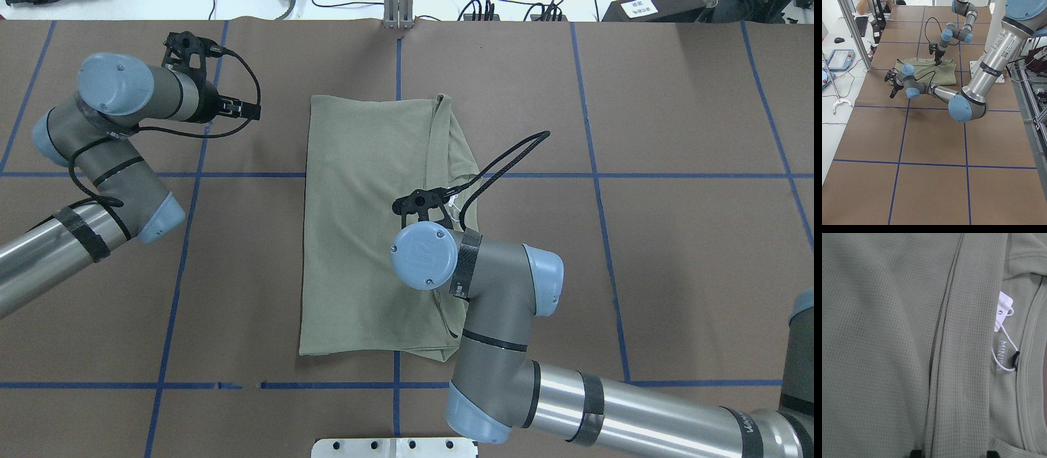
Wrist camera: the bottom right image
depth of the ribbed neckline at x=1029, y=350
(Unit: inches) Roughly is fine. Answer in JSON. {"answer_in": 8}
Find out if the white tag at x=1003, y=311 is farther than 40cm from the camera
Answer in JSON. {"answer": false}
